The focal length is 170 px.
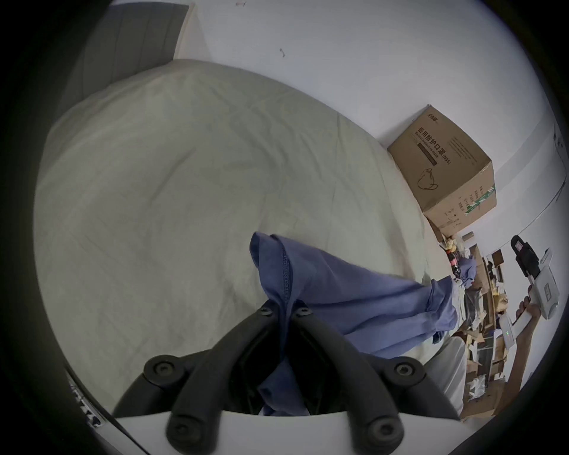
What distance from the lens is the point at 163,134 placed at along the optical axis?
215 mm

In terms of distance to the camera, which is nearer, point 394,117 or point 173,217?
point 173,217

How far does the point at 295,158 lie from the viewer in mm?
331

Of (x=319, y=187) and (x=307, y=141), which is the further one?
(x=307, y=141)

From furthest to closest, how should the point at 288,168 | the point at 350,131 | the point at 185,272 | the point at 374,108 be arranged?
the point at 374,108 → the point at 350,131 → the point at 288,168 → the point at 185,272

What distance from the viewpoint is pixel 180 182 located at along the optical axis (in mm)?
194

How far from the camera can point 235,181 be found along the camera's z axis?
23.5 centimetres

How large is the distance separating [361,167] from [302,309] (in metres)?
0.525

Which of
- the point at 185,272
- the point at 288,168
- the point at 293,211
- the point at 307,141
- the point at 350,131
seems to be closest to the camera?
the point at 185,272

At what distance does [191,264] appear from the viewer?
15.8 cm

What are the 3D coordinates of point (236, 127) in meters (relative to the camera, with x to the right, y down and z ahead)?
(-0.101, -0.210, 0.302)

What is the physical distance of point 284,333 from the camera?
8.5cm

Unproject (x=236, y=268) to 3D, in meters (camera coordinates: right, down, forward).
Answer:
(-0.055, 0.045, 0.180)

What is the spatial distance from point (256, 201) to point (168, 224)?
0.123m

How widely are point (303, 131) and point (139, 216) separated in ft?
1.429

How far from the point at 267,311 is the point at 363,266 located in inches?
9.36

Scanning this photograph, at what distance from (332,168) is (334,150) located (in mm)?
111

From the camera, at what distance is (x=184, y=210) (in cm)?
18.1

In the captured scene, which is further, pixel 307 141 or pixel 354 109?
pixel 354 109

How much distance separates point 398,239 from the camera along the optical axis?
0.382m

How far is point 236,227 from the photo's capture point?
203 millimetres

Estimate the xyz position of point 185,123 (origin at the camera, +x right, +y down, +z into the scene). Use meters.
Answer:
(-0.192, -0.203, 0.248)

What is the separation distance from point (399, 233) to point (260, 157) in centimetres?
41.0
